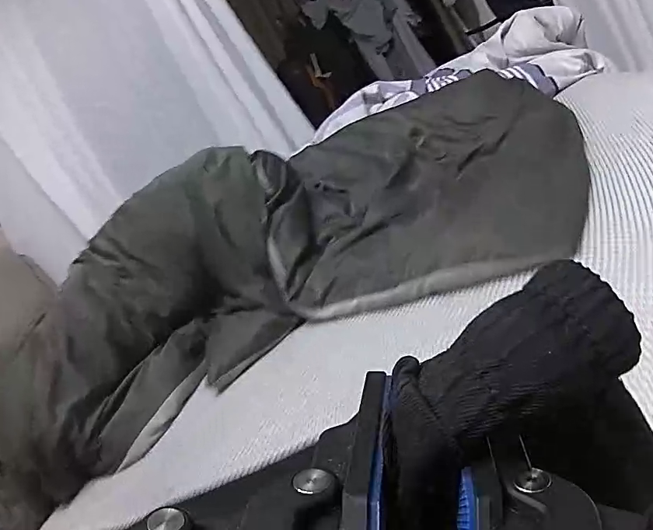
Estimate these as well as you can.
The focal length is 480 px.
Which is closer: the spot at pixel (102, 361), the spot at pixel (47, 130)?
The spot at pixel (102, 361).
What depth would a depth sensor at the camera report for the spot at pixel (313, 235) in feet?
~2.7 ft.
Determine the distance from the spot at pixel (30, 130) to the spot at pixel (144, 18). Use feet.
~2.2 ft.
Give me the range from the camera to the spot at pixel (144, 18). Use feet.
~5.1 ft.
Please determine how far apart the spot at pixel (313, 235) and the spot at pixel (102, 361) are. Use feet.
~1.5 ft.
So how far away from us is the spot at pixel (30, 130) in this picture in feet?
~5.5 ft.
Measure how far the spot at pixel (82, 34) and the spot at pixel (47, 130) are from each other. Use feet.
~1.3 ft.
